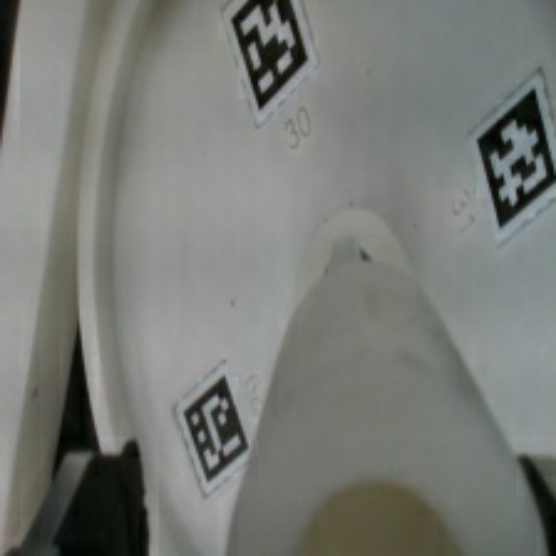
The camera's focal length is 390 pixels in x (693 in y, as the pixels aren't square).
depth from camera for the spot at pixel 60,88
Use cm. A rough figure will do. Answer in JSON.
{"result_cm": 12}
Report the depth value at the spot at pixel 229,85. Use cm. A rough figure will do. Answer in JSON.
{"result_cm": 14}
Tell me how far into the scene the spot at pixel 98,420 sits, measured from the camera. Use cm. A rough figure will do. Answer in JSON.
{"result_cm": 15}
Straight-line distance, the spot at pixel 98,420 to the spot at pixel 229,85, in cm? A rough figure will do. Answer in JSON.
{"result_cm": 8}
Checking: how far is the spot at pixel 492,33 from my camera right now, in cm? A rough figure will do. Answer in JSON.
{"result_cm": 13}
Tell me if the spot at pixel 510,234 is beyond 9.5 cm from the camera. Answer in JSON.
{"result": true}
